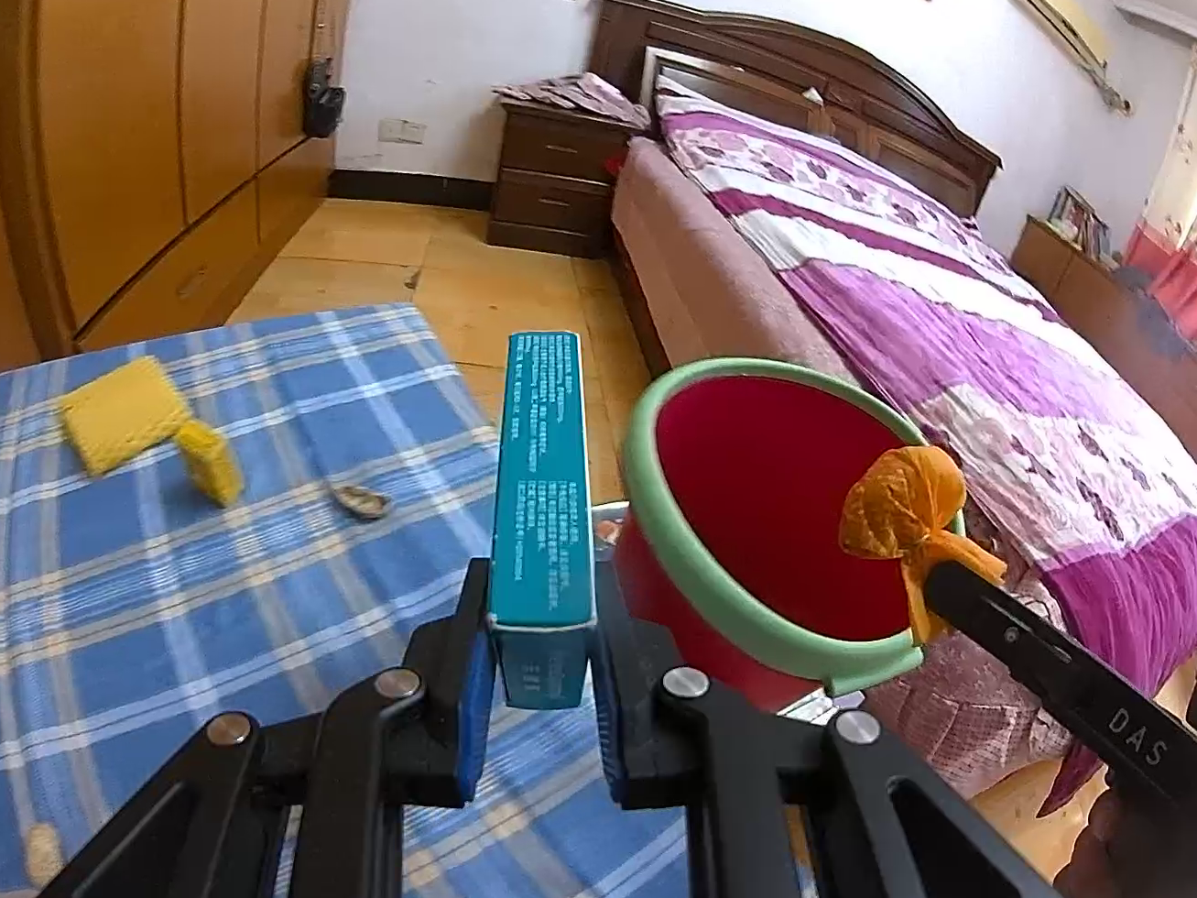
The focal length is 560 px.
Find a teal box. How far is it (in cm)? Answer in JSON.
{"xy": [543, 596], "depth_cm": 9.1}
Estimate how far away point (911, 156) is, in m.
1.901
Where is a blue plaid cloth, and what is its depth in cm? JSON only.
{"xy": [90, 618], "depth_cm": 18.7}
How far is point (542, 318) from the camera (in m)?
1.578
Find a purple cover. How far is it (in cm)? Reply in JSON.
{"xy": [1011, 357], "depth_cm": 86.9}
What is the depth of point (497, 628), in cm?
8.8
